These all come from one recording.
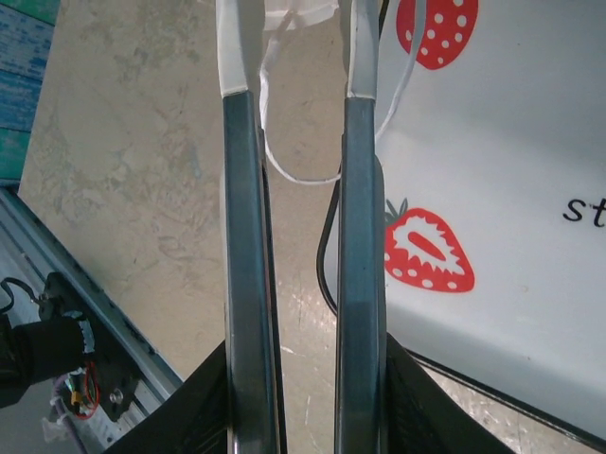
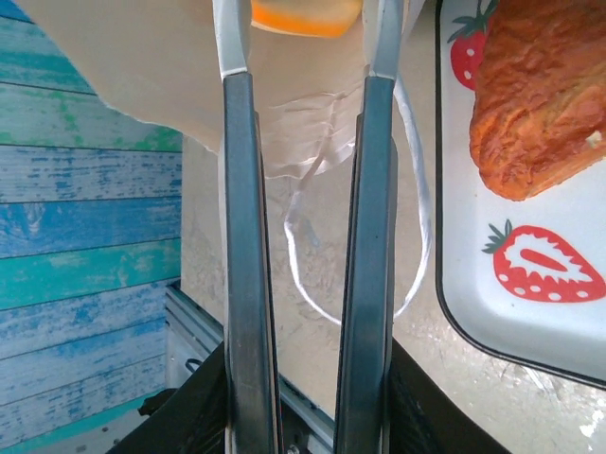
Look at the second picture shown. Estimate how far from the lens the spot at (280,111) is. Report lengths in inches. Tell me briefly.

Looks like 7.9 in.

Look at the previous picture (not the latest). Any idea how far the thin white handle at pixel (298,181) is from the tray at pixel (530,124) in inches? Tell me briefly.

Around 5.7 in.

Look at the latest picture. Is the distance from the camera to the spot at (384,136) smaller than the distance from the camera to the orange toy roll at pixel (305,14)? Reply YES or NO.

YES

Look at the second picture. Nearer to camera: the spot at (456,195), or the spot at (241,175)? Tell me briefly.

Closer: the spot at (241,175)

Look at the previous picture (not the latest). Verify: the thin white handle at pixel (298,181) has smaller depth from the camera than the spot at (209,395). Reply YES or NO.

NO

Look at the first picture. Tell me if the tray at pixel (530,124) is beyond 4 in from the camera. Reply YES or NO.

YES

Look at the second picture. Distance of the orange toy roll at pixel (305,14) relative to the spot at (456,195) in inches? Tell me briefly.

6.4 in or so.

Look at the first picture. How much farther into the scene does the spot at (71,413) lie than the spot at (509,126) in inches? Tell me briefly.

Approximately 9.3 in.

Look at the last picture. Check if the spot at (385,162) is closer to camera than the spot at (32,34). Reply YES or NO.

YES

